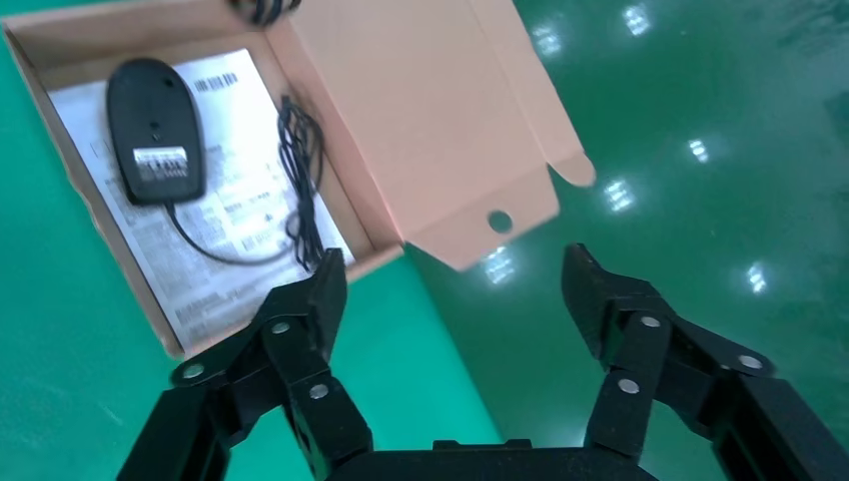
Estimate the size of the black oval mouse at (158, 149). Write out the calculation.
Physical size ≈ 11.0 cm
Opposite edges: (140, 58), (169, 203)
Size in the image = √((169 − 140)² + (203 − 58)²) = 148 px
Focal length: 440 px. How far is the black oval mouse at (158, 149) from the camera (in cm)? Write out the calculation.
Distance from the camera = focal length × physical size / size in the image = 440 × 11.0 / 148 = 32.7 cm
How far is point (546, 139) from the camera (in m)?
0.471
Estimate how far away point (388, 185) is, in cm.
37.5
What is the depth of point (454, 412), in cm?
41.5
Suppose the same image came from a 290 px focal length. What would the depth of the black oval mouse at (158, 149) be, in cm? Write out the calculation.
Distance from the camera = focal length × physical size / size in the image = 290 × 11.0 / 148 = 21.6 cm
